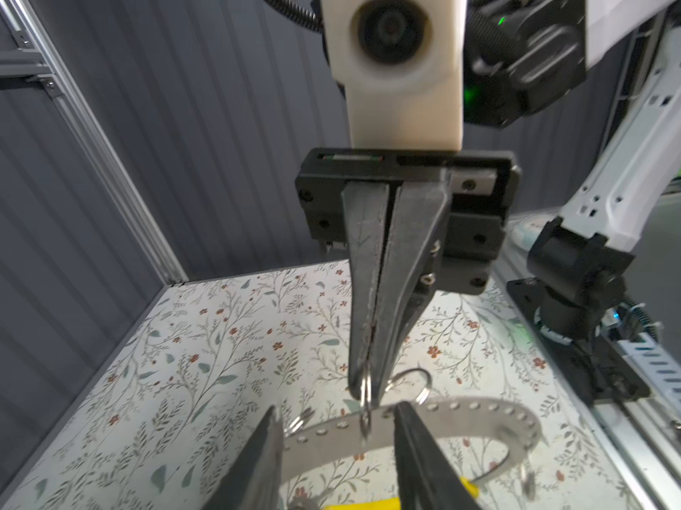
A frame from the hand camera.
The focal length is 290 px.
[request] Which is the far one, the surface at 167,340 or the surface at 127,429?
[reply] The surface at 167,340.
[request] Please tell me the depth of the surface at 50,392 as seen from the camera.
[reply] Roughly 18.2 inches.
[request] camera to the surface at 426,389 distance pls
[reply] Roughly 14.6 inches.
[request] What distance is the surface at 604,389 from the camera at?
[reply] Roughly 12.8 inches.
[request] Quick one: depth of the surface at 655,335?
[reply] Roughly 14.7 inches.
